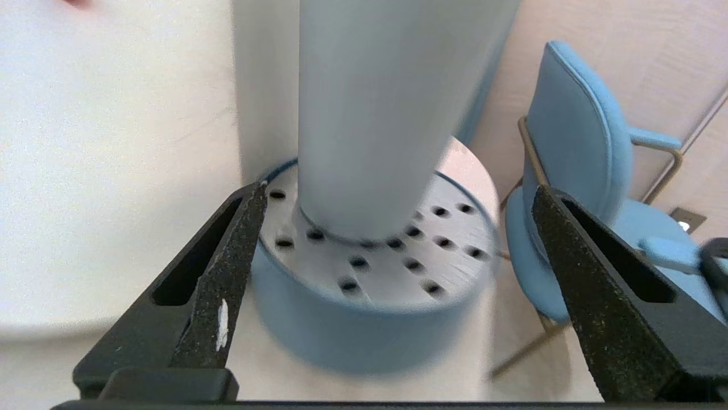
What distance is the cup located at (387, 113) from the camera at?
About 125 millimeters
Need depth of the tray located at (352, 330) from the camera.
About 150 millimeters
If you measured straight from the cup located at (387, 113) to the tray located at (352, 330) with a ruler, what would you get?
About 86 millimeters
